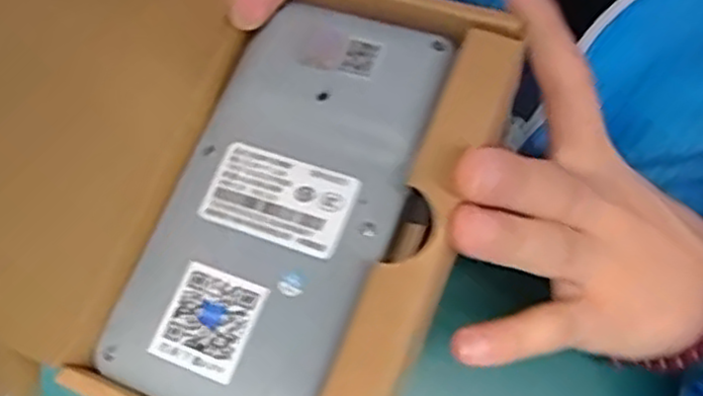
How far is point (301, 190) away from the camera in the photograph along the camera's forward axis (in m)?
0.202

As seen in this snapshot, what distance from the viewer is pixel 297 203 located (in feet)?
0.659

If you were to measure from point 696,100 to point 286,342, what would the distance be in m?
0.159

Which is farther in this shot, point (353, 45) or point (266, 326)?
point (353, 45)

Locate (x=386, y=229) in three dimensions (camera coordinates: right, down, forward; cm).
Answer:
(0.9, 0.8, 19.8)

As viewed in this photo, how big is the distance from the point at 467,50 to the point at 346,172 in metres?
0.046

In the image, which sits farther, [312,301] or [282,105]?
[282,105]

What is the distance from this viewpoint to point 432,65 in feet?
0.693

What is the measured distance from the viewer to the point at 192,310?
7.53 inches

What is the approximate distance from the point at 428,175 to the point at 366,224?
0.021 m

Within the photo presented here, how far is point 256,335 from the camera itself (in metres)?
0.187

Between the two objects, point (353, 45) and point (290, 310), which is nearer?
point (290, 310)

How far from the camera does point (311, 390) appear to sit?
18.1 cm

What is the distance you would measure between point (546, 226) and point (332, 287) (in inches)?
2.38

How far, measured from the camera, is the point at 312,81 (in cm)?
21.1

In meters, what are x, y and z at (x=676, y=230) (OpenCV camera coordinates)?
(0.104, 0.011, 0.252)

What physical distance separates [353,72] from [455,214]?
5.2 cm

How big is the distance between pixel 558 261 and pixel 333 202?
0.063 m

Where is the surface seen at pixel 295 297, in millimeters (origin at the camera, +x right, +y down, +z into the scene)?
(-14, 25, 190)

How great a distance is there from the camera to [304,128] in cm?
20.8

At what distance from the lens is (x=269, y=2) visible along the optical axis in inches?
8.43
